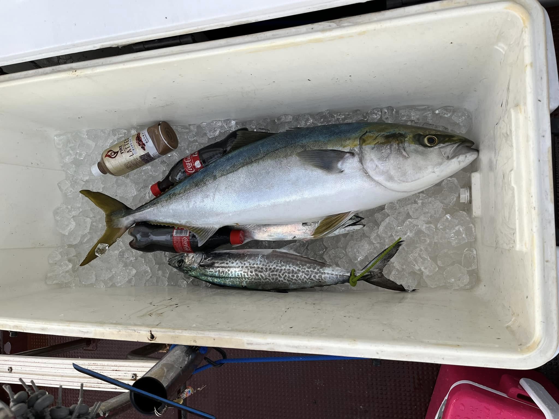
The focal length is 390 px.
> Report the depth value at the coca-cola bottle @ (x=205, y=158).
Approx. 798 mm
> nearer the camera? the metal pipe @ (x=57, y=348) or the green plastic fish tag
The green plastic fish tag
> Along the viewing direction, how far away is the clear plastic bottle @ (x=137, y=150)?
Approx. 806 mm
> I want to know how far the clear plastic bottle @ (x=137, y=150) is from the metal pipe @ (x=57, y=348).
Approx. 479 mm
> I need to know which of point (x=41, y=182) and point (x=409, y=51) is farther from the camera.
Point (x=41, y=182)
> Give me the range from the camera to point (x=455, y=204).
Approx. 772 mm
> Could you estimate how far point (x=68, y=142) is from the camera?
Approx. 923 mm
